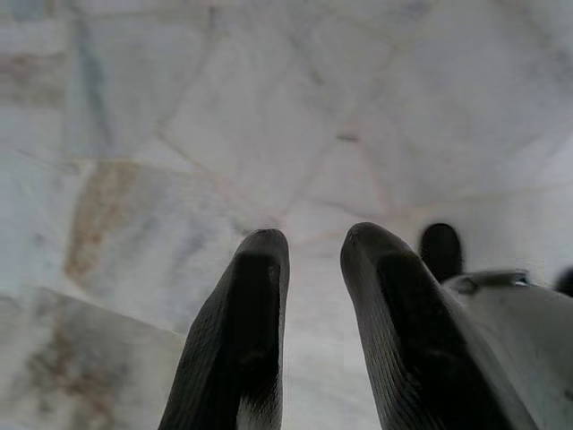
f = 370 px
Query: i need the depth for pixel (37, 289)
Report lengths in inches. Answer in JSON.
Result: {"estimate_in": 34.6}
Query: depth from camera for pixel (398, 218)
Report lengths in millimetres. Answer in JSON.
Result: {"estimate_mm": 646}
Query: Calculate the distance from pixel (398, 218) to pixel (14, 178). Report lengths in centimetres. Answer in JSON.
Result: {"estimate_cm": 91.6}
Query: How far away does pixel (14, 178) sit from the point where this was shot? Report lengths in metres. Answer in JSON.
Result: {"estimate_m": 0.894}
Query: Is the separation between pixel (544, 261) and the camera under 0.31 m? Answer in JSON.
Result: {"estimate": false}
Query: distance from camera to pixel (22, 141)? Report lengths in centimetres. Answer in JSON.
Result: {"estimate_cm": 88.9}
